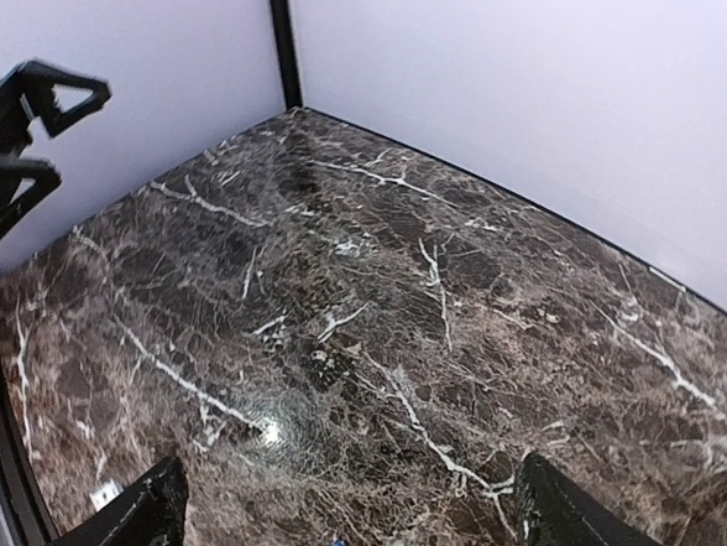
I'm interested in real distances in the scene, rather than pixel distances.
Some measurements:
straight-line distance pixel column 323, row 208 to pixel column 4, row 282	21.4 inches
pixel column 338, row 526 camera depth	12.0 inches
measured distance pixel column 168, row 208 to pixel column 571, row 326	23.3 inches
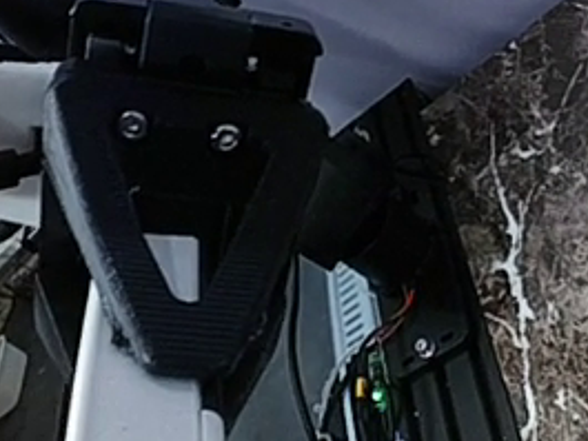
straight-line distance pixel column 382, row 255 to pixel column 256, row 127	15.3 inches
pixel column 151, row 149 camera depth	6.5 inches
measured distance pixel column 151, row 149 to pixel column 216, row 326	2.1 inches
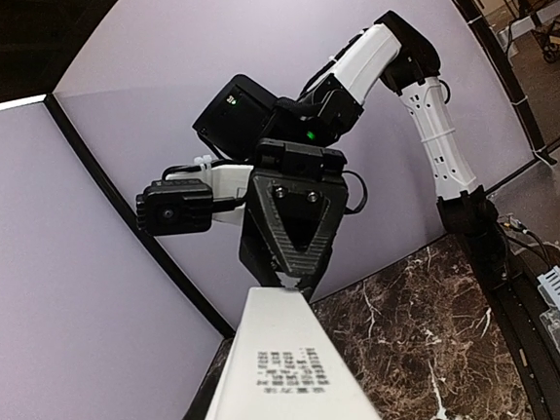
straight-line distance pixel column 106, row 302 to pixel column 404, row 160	31.1 inches
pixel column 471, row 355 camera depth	15.5 inches
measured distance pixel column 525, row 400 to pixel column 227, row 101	18.3 inches
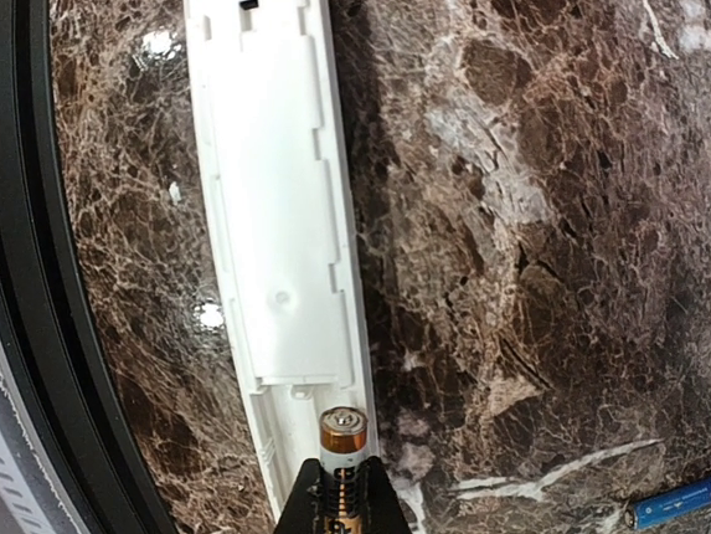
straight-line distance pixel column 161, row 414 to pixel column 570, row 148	5.7 inches
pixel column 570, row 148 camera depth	3.7 inches
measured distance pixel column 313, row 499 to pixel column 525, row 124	3.8 inches
